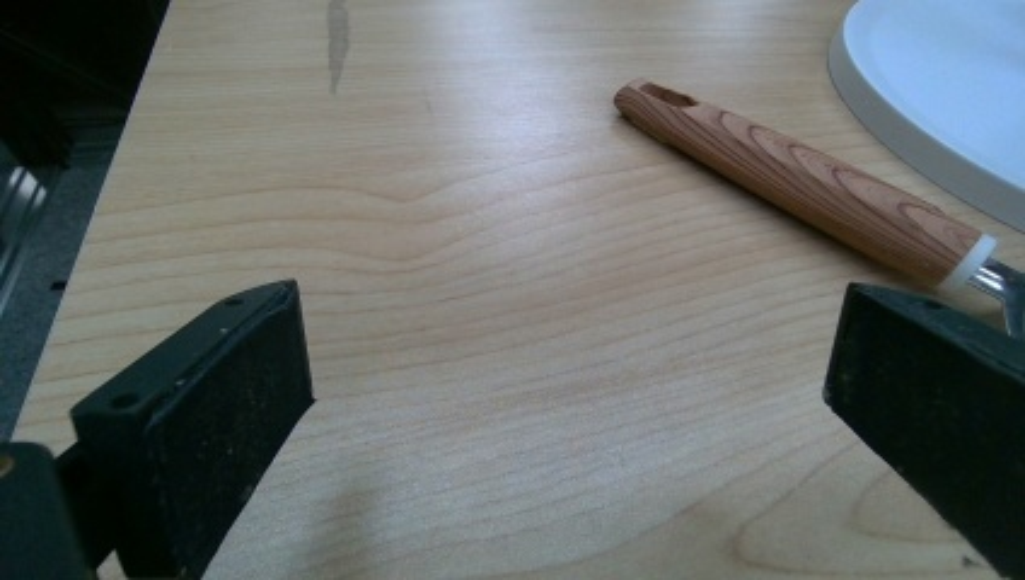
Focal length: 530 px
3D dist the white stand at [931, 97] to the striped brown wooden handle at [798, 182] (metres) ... 0.10
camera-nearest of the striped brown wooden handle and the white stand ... striped brown wooden handle
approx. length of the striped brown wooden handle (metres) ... 0.12
